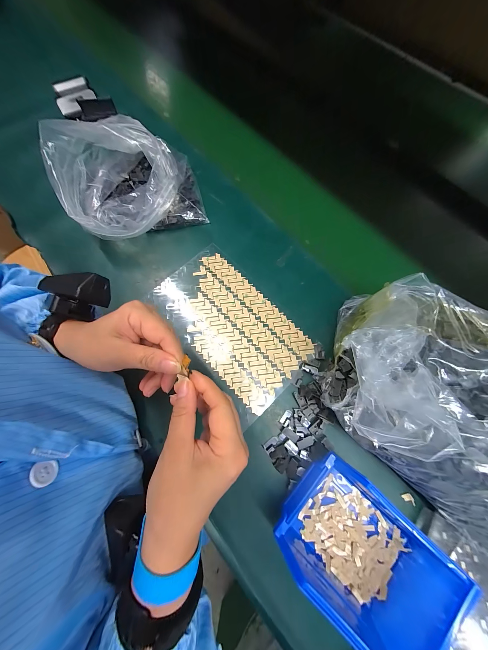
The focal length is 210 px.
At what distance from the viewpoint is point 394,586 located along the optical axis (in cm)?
22.8

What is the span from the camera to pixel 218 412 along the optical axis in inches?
6.37

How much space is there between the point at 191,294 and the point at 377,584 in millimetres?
417

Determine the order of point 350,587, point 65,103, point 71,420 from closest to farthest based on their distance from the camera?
point 71,420 < point 350,587 < point 65,103

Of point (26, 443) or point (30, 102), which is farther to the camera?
point (30, 102)

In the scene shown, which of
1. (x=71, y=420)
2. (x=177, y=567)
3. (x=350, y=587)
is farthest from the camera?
(x=350, y=587)

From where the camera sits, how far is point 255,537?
10.20 inches

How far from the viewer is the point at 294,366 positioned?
12.13 inches

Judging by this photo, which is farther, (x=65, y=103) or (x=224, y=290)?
(x=65, y=103)

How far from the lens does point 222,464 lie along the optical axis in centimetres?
14.5

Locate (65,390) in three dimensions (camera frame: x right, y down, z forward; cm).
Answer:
(-16.7, 6.2, 20.1)

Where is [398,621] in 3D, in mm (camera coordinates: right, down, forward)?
(148, 285, 207)

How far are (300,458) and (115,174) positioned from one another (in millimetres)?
518

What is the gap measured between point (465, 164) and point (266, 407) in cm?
115.0

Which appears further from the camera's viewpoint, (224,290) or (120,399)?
(224,290)

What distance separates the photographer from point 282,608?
0.233 m

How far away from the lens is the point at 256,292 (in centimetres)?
34.0

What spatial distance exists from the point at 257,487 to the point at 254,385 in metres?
0.123

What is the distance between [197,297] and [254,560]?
0.339m

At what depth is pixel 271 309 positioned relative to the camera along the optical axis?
33.1 cm

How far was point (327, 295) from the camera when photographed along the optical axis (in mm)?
337

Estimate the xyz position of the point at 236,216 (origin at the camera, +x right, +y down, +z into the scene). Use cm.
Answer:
(-1.3, -19.7, 38.7)

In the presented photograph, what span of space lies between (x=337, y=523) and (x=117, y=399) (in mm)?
292
